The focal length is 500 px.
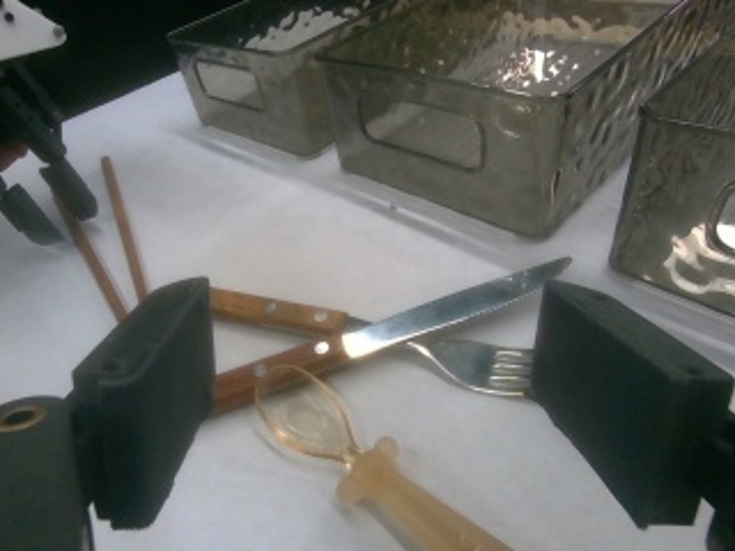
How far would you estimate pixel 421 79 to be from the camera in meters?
0.247

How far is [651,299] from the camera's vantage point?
0.735 feet

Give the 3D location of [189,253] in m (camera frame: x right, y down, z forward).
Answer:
(-0.108, -0.013, 0.295)

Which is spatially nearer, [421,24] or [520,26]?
[421,24]

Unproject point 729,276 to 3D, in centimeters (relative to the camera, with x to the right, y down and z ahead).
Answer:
(13.7, 0.0, 20.0)

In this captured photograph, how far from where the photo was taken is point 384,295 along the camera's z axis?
24.7cm

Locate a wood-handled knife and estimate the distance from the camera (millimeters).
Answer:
[451, 311], 220 millimeters

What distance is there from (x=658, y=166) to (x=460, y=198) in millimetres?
101

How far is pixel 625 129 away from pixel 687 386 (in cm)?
24.8

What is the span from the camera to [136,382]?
6.3 centimetres

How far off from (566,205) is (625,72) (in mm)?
66

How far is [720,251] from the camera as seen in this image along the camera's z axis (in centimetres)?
19.7

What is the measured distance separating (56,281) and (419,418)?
24.0cm

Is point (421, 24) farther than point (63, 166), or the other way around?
point (421, 24)

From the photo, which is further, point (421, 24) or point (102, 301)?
point (421, 24)

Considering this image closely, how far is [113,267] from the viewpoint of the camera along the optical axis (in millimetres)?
296

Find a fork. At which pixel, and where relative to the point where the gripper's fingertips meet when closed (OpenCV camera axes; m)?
(483, 366), offset (0.047, 0.029, 0.096)

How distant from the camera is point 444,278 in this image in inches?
9.84

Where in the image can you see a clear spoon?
(302, 416)

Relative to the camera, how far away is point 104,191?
0.369 meters
